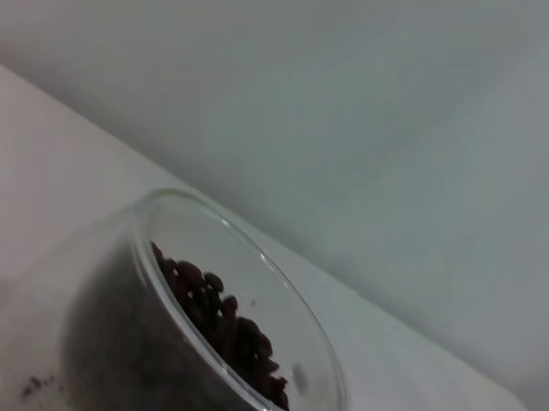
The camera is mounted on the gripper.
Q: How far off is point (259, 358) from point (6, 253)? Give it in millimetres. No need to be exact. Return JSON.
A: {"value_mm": 110}
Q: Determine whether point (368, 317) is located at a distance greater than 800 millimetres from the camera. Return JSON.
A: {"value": false}
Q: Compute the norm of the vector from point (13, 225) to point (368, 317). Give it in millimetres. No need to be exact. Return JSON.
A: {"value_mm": 362}
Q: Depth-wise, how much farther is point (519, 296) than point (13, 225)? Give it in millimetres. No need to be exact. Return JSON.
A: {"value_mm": 448}
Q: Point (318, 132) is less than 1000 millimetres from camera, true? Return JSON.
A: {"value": true}
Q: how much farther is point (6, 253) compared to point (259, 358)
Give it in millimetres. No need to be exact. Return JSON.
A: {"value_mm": 46}
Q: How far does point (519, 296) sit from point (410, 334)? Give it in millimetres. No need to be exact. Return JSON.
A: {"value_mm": 154}
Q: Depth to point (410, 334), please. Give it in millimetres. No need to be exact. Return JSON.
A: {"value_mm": 648}
